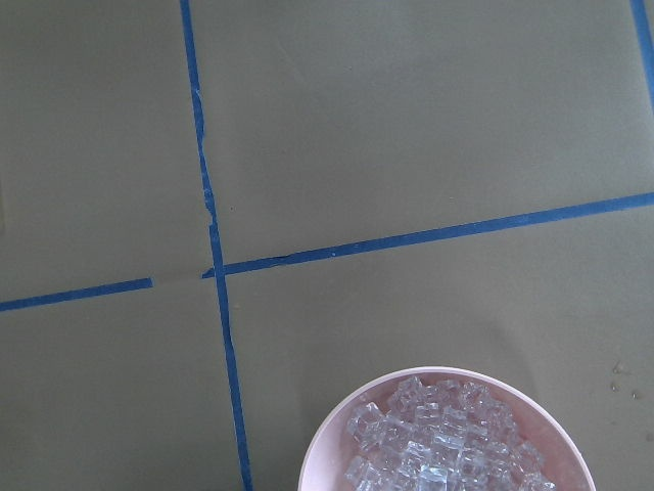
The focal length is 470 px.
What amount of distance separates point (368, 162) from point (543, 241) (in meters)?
0.168

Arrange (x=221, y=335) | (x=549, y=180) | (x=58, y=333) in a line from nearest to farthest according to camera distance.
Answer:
(x=549, y=180) → (x=221, y=335) → (x=58, y=333)

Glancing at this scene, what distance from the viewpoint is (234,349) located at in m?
0.455

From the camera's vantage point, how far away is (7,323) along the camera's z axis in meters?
0.503

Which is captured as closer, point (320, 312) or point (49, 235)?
point (320, 312)

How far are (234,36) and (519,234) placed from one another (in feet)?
1.082

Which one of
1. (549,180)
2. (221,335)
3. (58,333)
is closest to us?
(549,180)

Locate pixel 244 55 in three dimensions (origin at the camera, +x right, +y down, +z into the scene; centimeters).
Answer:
(-8.2, -18.5, 46.3)

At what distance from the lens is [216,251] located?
0.462 metres

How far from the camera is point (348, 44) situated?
1.458ft

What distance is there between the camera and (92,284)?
486 millimetres

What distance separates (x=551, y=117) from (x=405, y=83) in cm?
13.1

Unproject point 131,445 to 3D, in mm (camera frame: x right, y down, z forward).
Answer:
(-197, 201, 471)

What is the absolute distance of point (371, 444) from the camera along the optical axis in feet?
1.274

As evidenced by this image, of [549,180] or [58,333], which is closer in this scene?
[549,180]

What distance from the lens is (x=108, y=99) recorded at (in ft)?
1.605

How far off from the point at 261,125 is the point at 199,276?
6.28 inches

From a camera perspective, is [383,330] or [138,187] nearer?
[383,330]

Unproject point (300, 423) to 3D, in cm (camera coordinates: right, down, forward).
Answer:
(-2.5, 16.8, 44.0)

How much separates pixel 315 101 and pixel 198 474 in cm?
37.5

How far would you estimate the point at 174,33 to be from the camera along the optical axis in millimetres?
478

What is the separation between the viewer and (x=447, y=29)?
1.404 ft

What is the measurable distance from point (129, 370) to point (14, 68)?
352 mm
